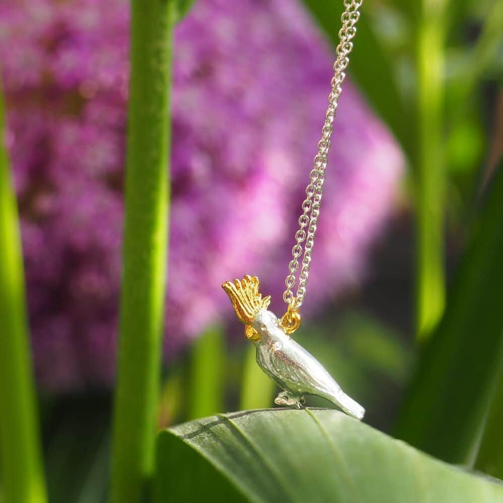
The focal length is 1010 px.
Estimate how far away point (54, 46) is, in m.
0.163
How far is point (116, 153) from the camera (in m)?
0.160
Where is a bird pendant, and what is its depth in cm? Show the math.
Position in the image: (284, 351)
Edge pixels: (226, 281), (358, 419)
Span in pixels = sqrt((358 - 226)**2 + (419 - 281)**2) = 191 px
True span ~ 2.3 cm
Distance from the camera = focal length * true span / span in pixels = 1010 * 2.3 / 191 = 12.2 cm
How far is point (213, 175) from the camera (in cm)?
16.7
